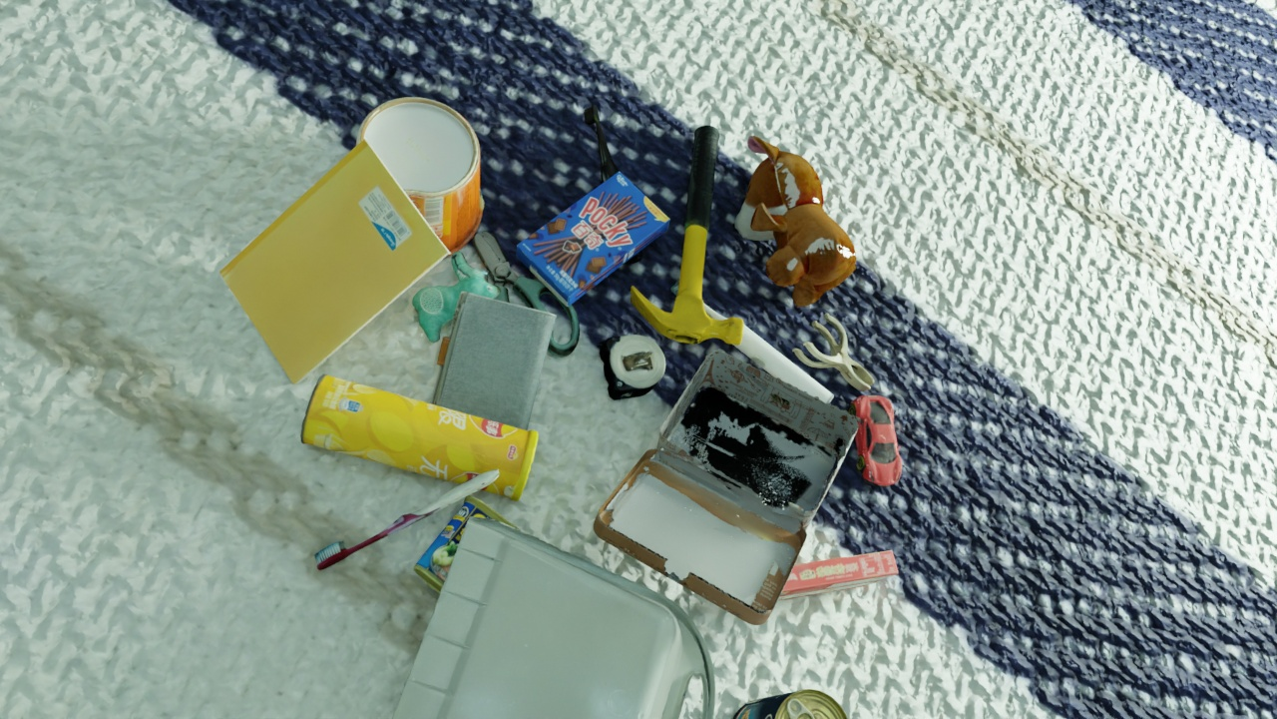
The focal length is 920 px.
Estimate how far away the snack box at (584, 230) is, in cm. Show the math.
Opposite edges: (540, 278), (646, 195)
True size across the line of sight ≈ 14.8 cm
Size in pixels = √((646 − 540)² + (278 − 195)²) = 135 px
Distance from the camera = focal length × true size ÷ size in pixels = 920 × 14.8 ÷ 135 = 100.9 cm
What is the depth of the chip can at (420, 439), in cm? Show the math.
Opposite edges: (308, 407), (531, 467)
True size across the line of sight ≈ 22.1 cm
Size in pixels = √((531 − 308)² + (467 − 407)²) = 231 px
Distance from the camera = focal length × true size ÷ size in pixels = 920 × 22.1 ÷ 231 = 88.0 cm
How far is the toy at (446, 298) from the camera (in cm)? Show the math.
Opposite edges: (418, 322), (486, 272)
True size across the line of sight ≈ 8.8 cm
Size in pixels = √((486 − 418)² + (322 − 272)²) = 84 px
Distance from the camera = focal length × true size ÷ size in pixels = 920 × 8.8 ÷ 84 = 96.4 cm
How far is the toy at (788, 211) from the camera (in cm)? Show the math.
Opposite edges: (748, 139), (843, 281)
True size across the line of sight ≈ 20.2 cm
Size in pixels = √((843 − 748)² + (281 − 139)²) = 171 px
Distance from the camera = focal length × true size ÷ size in pixels = 920 × 20.2 ÷ 171 = 108.7 cm
